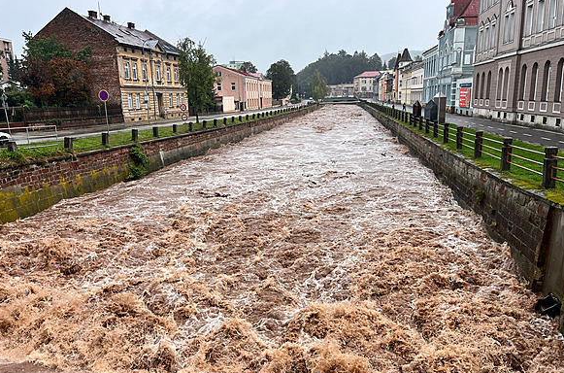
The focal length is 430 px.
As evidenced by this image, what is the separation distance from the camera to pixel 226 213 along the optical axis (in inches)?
508

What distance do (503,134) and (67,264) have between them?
70.6 feet

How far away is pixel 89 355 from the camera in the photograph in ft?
20.4

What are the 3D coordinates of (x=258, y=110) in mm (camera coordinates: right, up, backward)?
(-4335, 14194, -79399)

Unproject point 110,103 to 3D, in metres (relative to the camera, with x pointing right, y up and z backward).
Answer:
(-15.93, 7.70, -39.62)

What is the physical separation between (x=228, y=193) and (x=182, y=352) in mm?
9475

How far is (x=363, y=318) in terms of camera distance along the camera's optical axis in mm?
7042

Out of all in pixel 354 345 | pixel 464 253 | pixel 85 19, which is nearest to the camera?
pixel 354 345

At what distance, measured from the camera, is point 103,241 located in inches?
416

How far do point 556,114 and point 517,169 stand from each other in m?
17.6

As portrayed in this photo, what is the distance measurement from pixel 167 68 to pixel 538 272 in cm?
4822

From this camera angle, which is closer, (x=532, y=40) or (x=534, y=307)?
(x=534, y=307)

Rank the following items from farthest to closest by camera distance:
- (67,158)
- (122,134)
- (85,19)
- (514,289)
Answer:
(85,19), (122,134), (67,158), (514,289)

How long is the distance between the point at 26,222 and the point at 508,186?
12382 millimetres

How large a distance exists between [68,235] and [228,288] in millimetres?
5300

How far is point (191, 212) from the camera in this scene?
1307 centimetres

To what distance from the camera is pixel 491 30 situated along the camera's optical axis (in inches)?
1486

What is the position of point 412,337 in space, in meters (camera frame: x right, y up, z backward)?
(1.98, -2.30, -6.50)

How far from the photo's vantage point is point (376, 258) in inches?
366

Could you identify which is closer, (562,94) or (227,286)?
(227,286)

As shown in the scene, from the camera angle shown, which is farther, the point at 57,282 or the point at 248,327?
the point at 57,282

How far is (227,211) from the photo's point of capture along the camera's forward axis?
43.0ft

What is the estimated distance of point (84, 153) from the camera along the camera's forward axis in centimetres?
1518
